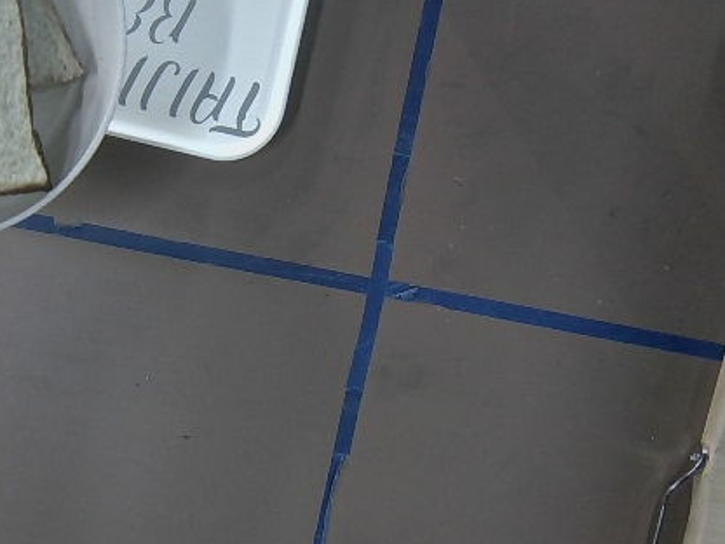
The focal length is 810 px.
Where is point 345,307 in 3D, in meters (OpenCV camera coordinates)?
(-0.010, 0.021, 0.472)

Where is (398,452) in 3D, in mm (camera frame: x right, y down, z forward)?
(21, 108, 481)

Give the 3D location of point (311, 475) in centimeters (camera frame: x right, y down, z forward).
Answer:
(-3.1, 12.2, 47.9)

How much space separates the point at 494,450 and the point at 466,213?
0.142 metres

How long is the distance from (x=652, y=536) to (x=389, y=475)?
0.534 feet

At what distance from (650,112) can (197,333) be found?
0.289 meters

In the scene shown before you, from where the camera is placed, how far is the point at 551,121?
470mm

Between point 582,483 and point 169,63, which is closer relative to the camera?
point 169,63

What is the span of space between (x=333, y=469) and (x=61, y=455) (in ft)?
0.535

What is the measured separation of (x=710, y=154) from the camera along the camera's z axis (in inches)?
18.78

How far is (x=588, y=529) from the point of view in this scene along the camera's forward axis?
19.29 inches

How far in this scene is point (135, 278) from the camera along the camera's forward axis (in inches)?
18.15

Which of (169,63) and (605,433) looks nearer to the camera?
(169,63)

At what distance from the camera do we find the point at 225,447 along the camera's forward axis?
474mm

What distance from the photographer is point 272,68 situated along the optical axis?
456 mm

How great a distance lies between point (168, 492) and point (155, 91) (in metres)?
0.236

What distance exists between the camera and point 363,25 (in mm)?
459

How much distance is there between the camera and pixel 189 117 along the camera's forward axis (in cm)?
45.6

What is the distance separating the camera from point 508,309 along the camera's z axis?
1.566 feet

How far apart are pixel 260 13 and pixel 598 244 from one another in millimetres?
234
